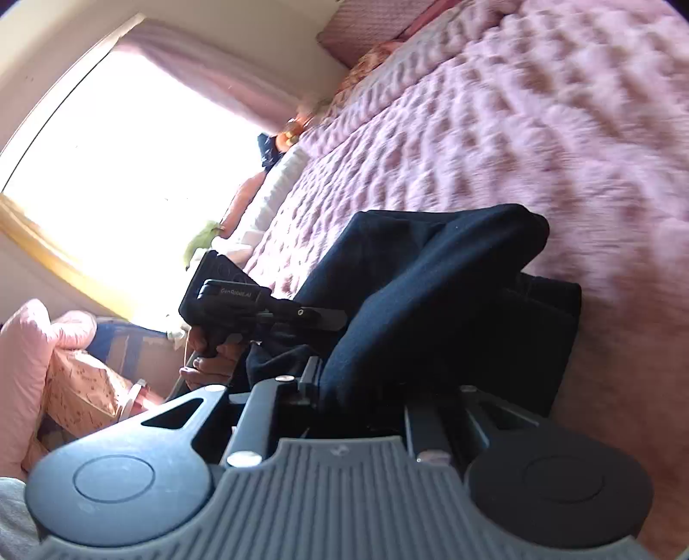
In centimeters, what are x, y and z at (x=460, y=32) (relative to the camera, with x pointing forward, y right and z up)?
(56.2, 28.8, 62.3)

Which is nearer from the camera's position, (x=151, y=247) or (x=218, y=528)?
(x=218, y=528)

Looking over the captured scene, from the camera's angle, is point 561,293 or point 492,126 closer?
point 561,293

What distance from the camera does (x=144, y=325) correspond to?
4.841 ft

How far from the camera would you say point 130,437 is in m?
0.06

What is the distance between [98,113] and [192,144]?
2.740ft

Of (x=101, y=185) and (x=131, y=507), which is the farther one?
(x=101, y=185)

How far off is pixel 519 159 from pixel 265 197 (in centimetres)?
159.9

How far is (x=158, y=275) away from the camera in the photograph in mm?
2038

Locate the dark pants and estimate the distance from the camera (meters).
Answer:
[431, 302], 0.087 meters

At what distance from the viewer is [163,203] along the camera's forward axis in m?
2.11

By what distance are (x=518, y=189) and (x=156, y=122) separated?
246.7 centimetres

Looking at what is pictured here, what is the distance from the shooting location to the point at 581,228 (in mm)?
160

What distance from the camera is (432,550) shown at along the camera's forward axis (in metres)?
0.04

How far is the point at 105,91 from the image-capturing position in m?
1.46

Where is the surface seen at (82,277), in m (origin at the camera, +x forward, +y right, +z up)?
(1.287, -1.356, 0.062)

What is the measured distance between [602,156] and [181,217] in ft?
8.18

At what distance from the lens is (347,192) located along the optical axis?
2.185 feet

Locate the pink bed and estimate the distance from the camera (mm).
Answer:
[538, 129], 232 mm
